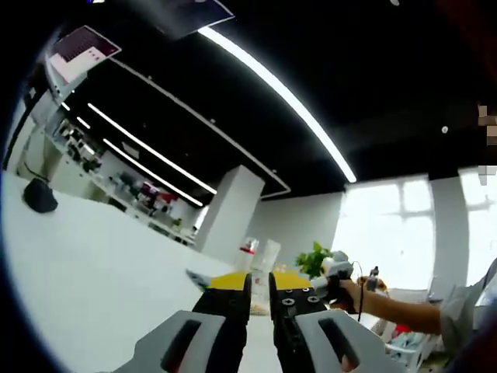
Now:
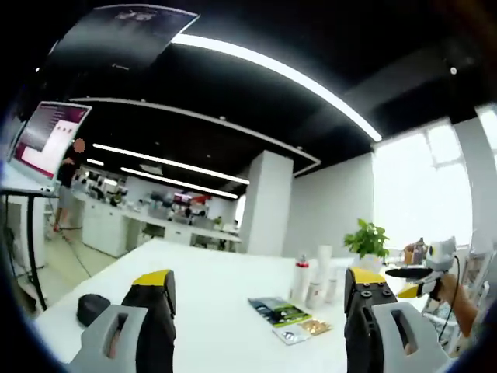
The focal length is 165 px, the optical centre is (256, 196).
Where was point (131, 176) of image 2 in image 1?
[109, 151]
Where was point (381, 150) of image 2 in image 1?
[353, 192]
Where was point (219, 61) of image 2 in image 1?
[229, 66]
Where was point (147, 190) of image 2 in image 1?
[119, 171]
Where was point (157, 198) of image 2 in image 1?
[126, 181]
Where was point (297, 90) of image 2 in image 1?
[289, 116]
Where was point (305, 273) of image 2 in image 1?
[249, 259]
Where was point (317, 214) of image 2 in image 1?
[275, 239]
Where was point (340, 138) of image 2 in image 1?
[316, 172]
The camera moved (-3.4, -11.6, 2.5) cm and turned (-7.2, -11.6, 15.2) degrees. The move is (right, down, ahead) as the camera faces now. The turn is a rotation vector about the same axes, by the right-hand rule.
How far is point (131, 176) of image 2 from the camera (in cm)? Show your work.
Same point in image 1: (109, 151)
Lens distortion: too large to triangulate
Depth ≈ 450.5 cm
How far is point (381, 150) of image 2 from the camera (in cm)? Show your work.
Same point in image 1: (353, 192)
Lens distortion: too large to triangulate
Depth ≈ 214.9 cm
